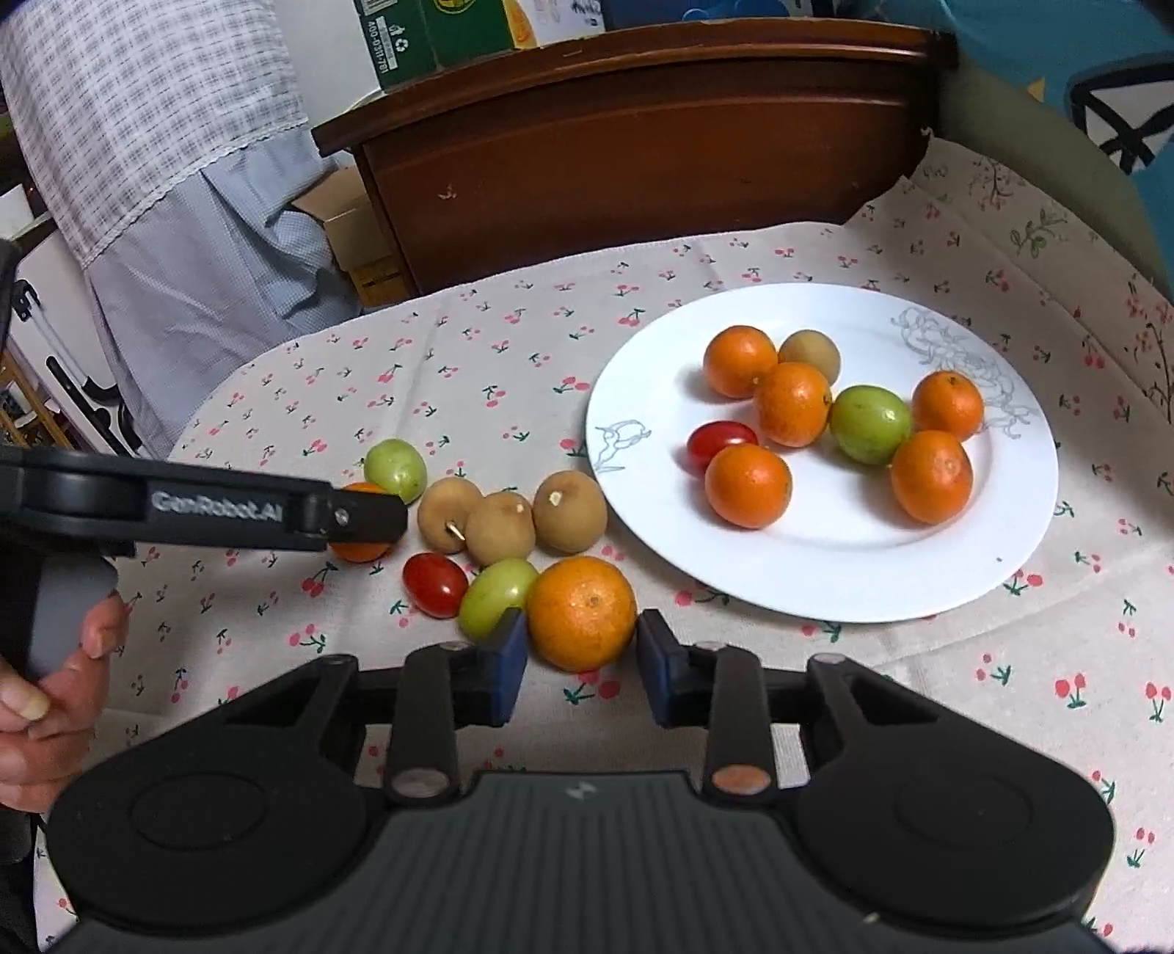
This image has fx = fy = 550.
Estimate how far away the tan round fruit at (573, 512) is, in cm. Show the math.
Actual size ~ 2.6 cm
Edge pixels: (533, 512), (607, 512)
Apparent size = 607 - 533 = 74 px
Distance = focal length * actual size / apparent size = 550 * 2.6 / 74 = 19.3 cm
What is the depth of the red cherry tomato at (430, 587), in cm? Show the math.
Actual size ~ 2.2 cm
Edge pixels: (422, 611), (443, 556)
Apparent size = sqrt((443 - 422)**2 + (611 - 556)**2) = 59 px
Distance = focal length * actual size / apparent size = 550 * 2.2 / 59 = 20.5 cm
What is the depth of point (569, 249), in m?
0.413
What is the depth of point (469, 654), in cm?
10.3
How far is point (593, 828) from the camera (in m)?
0.049
